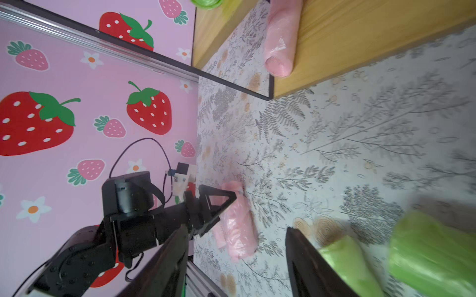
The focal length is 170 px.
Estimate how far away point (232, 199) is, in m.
0.322
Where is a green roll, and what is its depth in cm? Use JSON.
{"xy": [432, 257], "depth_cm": 12.3}
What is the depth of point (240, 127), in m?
0.435
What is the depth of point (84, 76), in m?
0.571
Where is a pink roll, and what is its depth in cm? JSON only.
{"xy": [285, 32], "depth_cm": 25.8}
